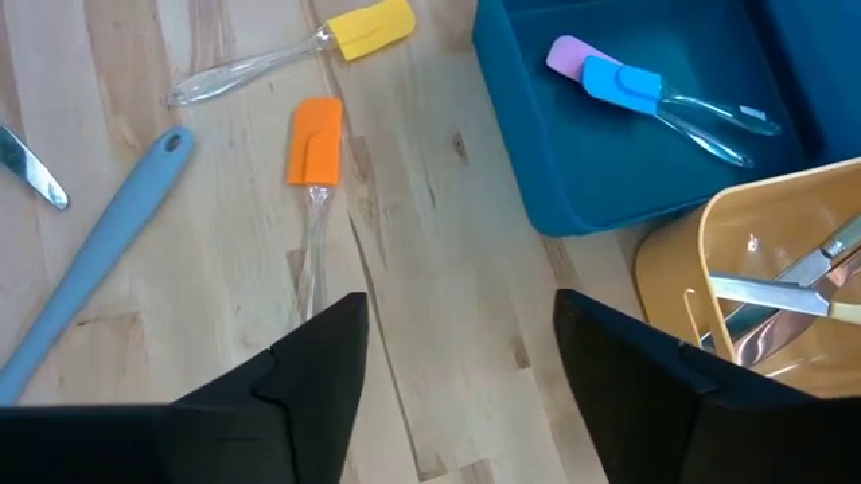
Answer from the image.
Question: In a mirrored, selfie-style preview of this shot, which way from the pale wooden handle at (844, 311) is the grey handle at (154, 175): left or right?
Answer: Right.

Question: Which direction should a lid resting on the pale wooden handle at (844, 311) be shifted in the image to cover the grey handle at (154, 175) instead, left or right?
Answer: Left.

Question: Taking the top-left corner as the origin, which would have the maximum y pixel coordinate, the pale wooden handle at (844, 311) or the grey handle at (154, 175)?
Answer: The pale wooden handle.

